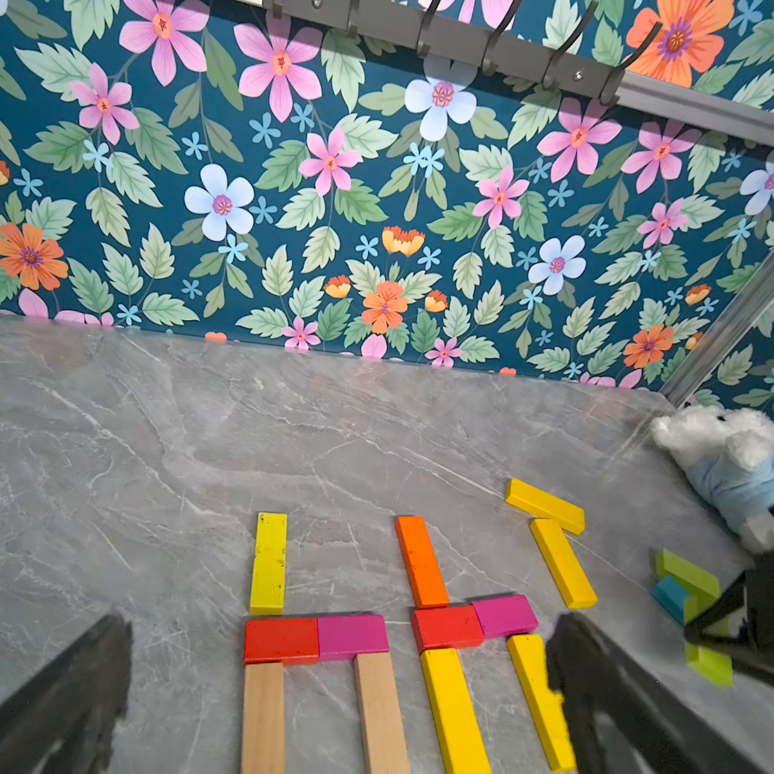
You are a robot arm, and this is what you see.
Determine if the yellow block seen at (527, 649) is positioned left of the end effector. No
Measure the sideways offset of the red block seen at (282, 640) from the jaws. I need it in centimetres. Roughly is fine. Close to 5 cm to the left.
As viewed from the wrist camera, by how much is the red block seen at (282, 640) above or below the gripper's line in centimetres? Roughly is fine. 24 cm down.
How far ahead of your fingertips is the yellow block seen at (527, 649), counting only the way the gripper faces in centimetres? Roughly is fine. Roughly 19 cm.
What's the camera's distance to the red block seen at (282, 640) in centimetres? Roughly is fine. 35 cm or so.
What's the left-right and up-down distance between where the gripper is pointing and the pink block seen at (351, 635) in centimetres? Roughly is fine. Go 0 cm to the right and 25 cm down.
If we only count the gripper's forward direction, how far is the pink block seen at (351, 635) from the fingertips in centimetres? Roughly is fine. 18 cm ahead.
